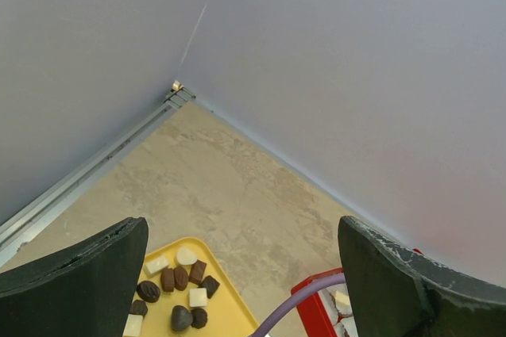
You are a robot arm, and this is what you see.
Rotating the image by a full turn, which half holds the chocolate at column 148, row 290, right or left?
Left
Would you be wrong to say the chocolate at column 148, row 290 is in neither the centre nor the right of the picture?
No
